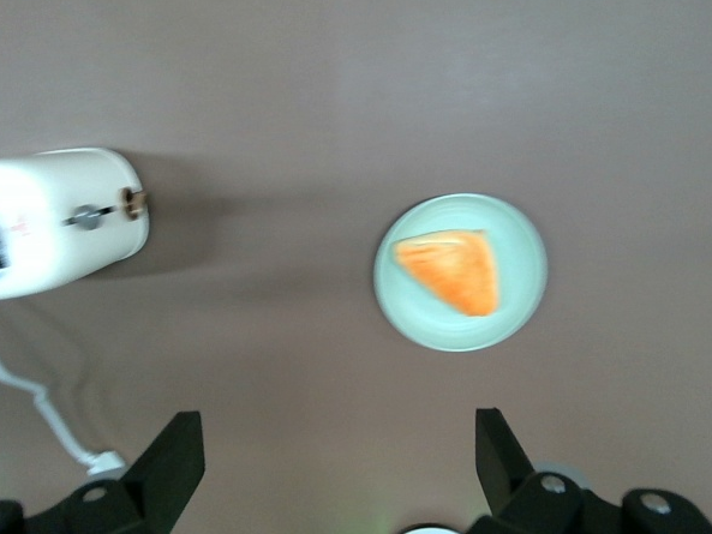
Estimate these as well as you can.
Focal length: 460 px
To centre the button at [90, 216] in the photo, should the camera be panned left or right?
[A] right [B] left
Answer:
B
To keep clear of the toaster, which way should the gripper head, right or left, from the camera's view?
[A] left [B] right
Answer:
B
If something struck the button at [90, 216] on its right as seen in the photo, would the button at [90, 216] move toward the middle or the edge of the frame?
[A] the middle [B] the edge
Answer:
B
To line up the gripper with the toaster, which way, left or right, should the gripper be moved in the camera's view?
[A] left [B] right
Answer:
A
